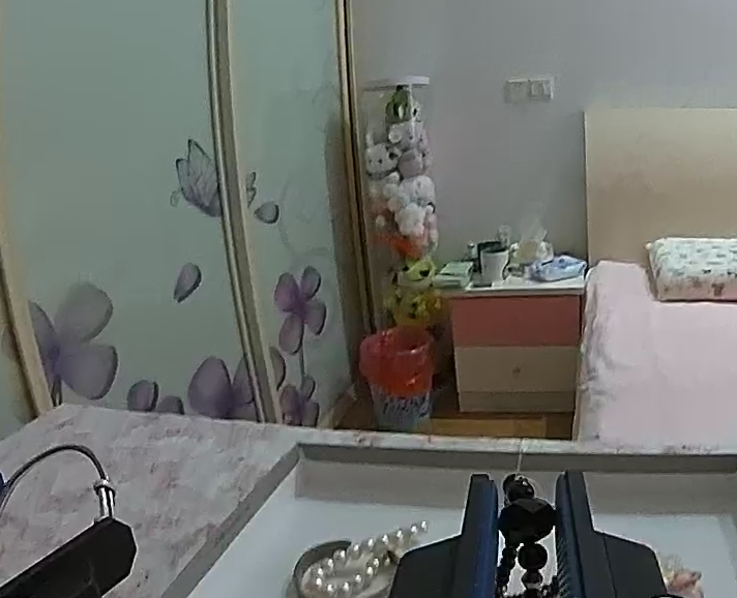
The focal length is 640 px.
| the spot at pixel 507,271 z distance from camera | 2.2 metres |
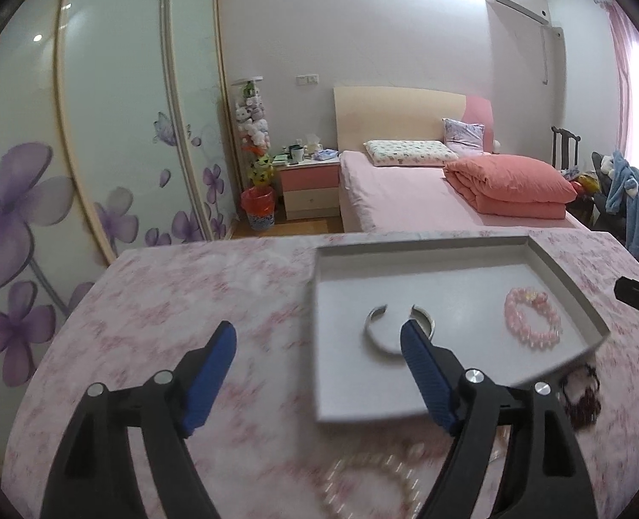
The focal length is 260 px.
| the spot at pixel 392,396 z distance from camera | 0.2 metres |
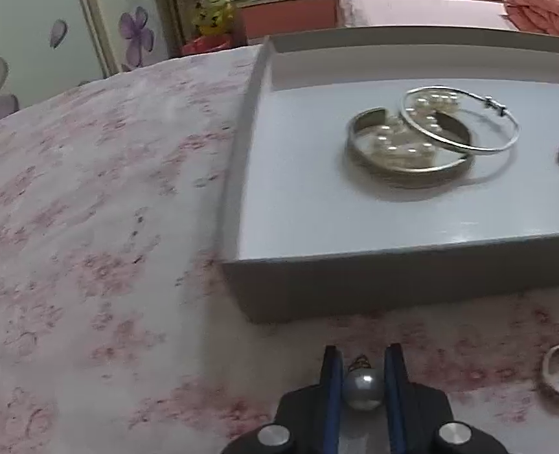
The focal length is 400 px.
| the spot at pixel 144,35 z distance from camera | 1.6 metres |
